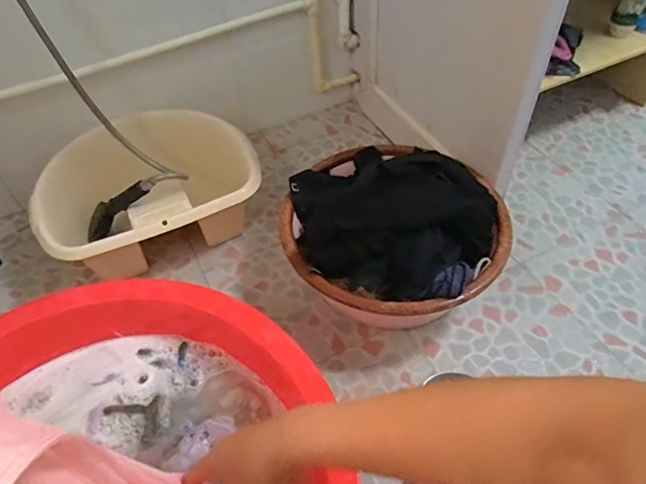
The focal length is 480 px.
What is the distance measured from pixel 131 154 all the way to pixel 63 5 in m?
0.299

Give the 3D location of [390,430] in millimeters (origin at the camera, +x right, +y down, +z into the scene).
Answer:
(46, 128, 332)

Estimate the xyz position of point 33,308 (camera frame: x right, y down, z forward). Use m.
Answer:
(-0.444, 0.101, 0.739)

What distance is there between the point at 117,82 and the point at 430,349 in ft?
2.695

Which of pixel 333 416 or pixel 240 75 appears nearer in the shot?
pixel 333 416

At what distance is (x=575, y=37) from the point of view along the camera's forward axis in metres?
1.054

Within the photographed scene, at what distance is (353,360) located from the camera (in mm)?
866

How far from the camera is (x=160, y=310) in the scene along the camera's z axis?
77.2 centimetres

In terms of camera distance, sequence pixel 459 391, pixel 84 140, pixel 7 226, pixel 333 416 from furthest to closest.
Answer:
1. pixel 7 226
2. pixel 84 140
3. pixel 333 416
4. pixel 459 391

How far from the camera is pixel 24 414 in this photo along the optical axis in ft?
2.429

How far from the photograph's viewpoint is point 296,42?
1159mm

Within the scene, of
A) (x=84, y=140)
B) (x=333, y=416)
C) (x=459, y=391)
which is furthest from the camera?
(x=84, y=140)

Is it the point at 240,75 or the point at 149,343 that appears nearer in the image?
the point at 149,343

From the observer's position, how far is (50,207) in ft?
3.010

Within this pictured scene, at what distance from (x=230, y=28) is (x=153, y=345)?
0.717m

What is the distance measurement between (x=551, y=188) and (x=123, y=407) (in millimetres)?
1006

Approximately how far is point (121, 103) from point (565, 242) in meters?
0.988

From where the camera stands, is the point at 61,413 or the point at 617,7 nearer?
the point at 61,413

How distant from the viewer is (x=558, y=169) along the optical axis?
1.187 meters

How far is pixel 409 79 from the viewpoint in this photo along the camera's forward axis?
1.077 metres

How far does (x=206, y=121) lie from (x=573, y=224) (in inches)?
33.05

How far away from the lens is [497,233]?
0.838 metres

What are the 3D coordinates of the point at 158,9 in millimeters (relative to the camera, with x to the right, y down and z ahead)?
(-342, -484, 998)
